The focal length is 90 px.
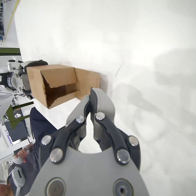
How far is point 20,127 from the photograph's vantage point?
421.1 centimetres

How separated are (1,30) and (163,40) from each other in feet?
21.992

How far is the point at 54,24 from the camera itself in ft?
0.711

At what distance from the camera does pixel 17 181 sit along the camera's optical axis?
607mm

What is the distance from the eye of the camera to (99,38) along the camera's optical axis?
149 mm

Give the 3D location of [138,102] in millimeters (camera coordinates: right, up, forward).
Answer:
(63, -8, 141)

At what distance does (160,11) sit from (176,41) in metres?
0.039

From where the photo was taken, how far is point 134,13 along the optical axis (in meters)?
0.104

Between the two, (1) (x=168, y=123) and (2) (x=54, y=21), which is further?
(2) (x=54, y=21)

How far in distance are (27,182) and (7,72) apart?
0.914m

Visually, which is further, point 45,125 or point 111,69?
point 45,125

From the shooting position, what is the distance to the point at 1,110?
1.034 ft

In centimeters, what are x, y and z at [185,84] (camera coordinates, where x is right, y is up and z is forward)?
(10.1, 1.5, 9.7)

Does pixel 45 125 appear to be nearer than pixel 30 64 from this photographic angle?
No

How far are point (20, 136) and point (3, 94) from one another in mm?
5922

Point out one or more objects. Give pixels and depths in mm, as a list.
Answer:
- dark hollow [59, 91]: 218 mm

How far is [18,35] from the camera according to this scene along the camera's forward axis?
430mm

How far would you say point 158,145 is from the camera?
0.461 ft
